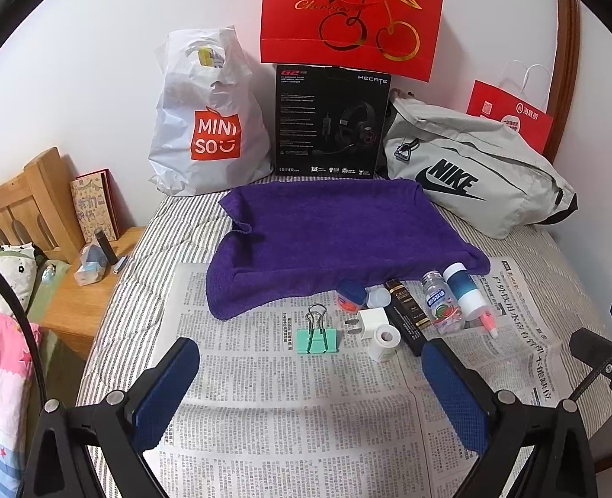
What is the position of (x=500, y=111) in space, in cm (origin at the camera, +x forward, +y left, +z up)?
(40.9, -42.2, 31.2)

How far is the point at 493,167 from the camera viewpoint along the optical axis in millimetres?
377

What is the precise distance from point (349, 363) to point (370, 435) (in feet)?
0.270

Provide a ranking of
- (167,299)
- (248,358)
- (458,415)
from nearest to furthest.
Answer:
1. (458,415)
2. (248,358)
3. (167,299)

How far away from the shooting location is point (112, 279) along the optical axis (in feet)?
1.769

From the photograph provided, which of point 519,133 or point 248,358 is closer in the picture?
point 248,358

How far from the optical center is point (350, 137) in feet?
1.598

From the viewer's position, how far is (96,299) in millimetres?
490

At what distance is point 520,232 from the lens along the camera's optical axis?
45.9cm

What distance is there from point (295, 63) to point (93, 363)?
1.792 feet

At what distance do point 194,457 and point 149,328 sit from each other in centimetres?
16.6

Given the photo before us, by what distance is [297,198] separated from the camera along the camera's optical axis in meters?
0.460

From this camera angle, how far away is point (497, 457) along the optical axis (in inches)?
1.44

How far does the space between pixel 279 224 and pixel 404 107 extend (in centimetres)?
32.5

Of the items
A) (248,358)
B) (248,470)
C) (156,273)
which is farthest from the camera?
(156,273)

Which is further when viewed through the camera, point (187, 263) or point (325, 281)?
point (187, 263)

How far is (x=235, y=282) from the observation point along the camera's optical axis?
0.937 feet

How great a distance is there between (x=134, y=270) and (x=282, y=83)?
39.8 centimetres

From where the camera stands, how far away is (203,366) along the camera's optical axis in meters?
0.244

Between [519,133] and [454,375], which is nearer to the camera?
[454,375]

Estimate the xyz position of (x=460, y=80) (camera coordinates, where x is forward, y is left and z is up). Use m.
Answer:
(0.460, -0.364, 0.410)

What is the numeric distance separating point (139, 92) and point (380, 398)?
744 millimetres

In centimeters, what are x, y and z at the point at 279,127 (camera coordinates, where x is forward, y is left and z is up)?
(46.9, 5.2, 23.3)
